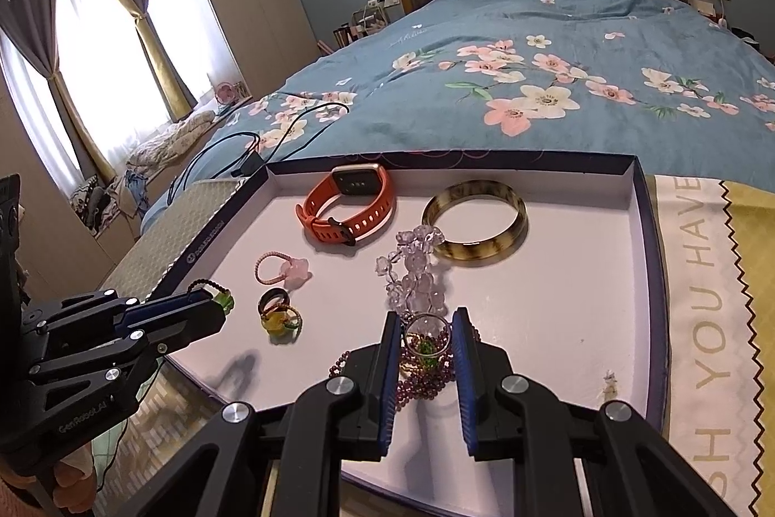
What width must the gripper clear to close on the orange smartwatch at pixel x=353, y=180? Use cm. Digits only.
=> 6.6
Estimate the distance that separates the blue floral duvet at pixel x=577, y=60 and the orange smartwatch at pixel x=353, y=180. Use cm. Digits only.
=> 61.3
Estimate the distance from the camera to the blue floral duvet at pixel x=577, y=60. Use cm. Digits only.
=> 59.6
